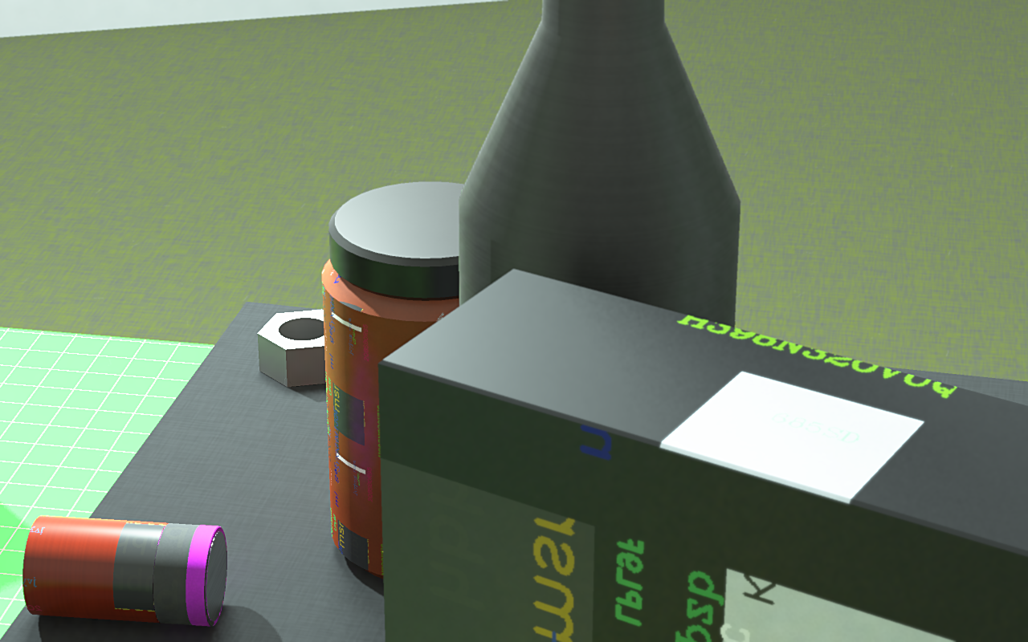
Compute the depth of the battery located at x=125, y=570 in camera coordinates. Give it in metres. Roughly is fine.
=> 0.77
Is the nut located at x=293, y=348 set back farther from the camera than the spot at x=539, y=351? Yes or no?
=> Yes.
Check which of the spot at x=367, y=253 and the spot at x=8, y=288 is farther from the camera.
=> spot at x=8, y=288
